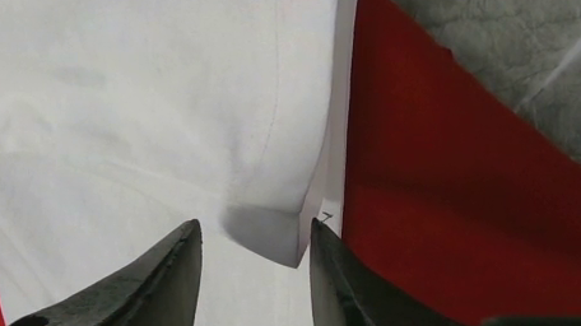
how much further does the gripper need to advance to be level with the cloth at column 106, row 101 6.4 cm
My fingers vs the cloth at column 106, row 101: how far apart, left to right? left 5.9 cm
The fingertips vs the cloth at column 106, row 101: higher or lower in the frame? lower
